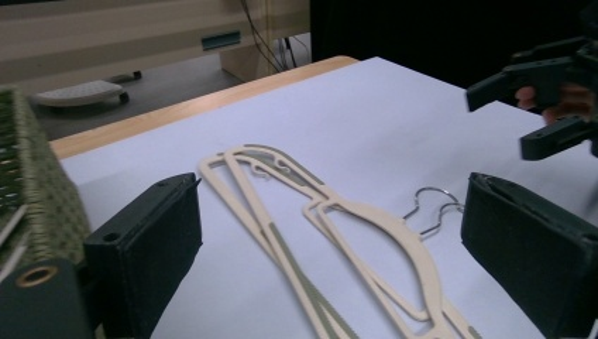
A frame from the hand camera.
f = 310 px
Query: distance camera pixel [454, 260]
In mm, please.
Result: 282 millimetres
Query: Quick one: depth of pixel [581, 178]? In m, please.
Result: 0.373 metres
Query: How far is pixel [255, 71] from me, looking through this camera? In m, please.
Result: 1.868 metres
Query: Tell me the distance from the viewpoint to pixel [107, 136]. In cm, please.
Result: 46.5 centimetres
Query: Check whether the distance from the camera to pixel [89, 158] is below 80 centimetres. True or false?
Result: true
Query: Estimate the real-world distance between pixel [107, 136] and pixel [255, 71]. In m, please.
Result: 1.507 metres
